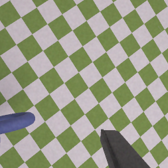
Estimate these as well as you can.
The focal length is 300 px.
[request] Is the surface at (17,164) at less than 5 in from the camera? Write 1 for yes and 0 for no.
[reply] 0
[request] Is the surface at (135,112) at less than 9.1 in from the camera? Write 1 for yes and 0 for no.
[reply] 0
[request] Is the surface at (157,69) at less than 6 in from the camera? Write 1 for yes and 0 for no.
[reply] 0
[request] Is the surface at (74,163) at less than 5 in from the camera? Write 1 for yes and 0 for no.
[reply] 0
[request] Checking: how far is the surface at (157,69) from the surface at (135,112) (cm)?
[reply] 5.8 cm
